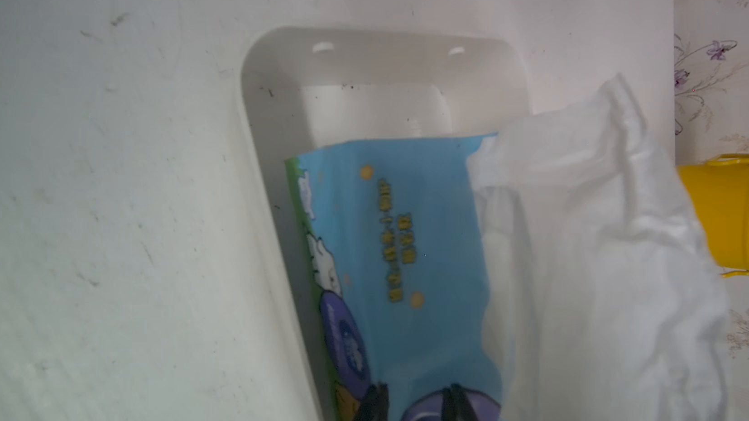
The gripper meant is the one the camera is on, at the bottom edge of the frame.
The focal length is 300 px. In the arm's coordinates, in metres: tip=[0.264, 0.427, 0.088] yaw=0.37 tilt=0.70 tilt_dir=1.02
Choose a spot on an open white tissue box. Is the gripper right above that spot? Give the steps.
Open white tissue box: pixel (255, 192)
Spot straight below the gripper: (411, 401)
Offset right in the image ≈ -0.034 m
Offset up in the image ≈ 0.062 m
Image right, in the arm's axes = (cos(yaw), sin(yaw)) = (cos(0.37), sin(0.37)) = (0.932, 0.362)
Image up, in the arm's axes = (-sin(yaw), cos(yaw)) = (-0.362, 0.932)
Move = offset right · image right + offset up · image up = -0.034 · (0.932, 0.362) + 0.062 · (-0.362, 0.932) = (-0.054, 0.045) m
New position = tip + move = (0.264, 0.427) + (-0.054, 0.045) = (0.210, 0.472) m
Distance to move = √((-0.054)² + 0.045²) = 0.070 m
Lined up (within 0.02 m)? 0.070 ≥ 0.02, so no
